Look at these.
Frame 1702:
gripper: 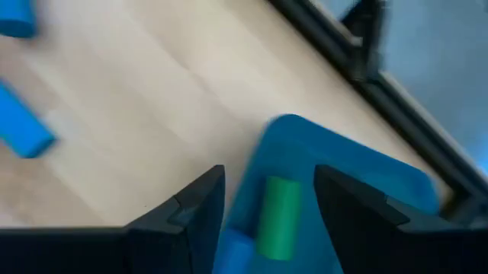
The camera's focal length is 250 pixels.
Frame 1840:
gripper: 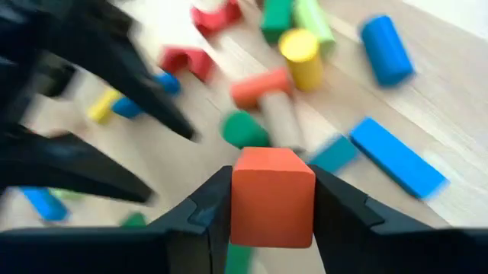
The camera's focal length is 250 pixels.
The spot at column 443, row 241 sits 0.039 m from the camera.
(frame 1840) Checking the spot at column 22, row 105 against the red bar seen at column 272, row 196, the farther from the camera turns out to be the spot at column 22, row 105.
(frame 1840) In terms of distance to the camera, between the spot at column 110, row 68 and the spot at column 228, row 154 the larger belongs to the spot at column 228, row 154.
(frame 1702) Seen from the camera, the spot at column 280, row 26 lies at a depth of 0.233 m.
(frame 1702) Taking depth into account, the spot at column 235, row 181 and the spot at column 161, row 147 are 0.072 m apart.
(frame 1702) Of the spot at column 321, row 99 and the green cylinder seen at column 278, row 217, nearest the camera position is the green cylinder seen at column 278, row 217.
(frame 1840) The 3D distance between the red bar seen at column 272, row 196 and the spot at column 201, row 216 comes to 0.032 m.
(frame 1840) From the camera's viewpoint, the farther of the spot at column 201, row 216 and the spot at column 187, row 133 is the spot at column 187, row 133.
